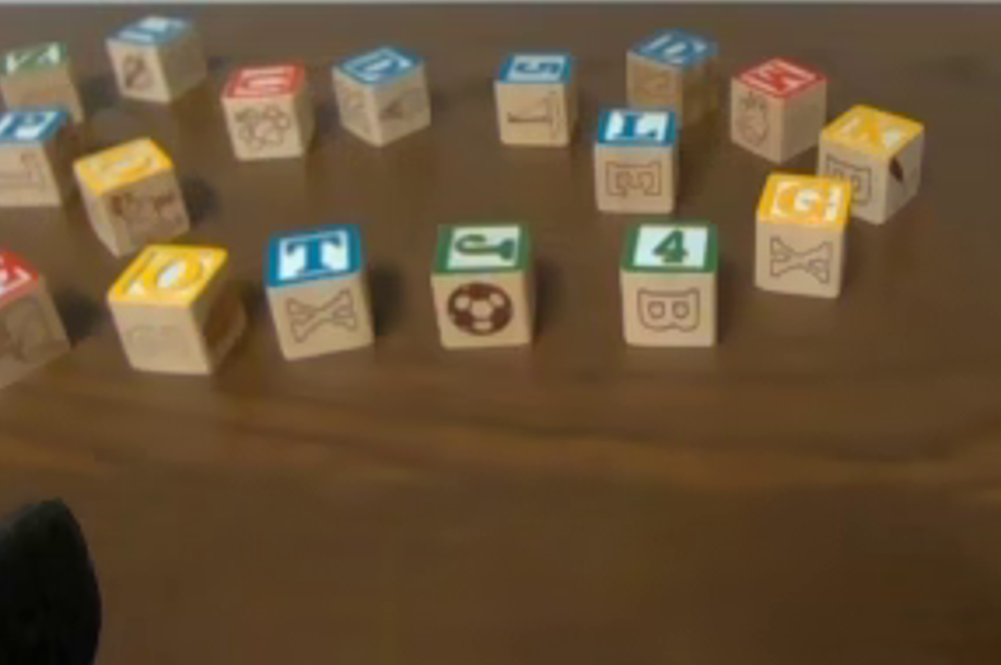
Would the gripper, opening to 2 inches, be wide enough for the cube near (316,264)? Return a boolean. true
The cube near (316,264) stays put; if you carried the wooden block near (488,267) there, would you move it right or left across the image? left
Is the gripper opening of 2 inches wide enough to fit around the wooden block near (488,267)? Return a boolean. true
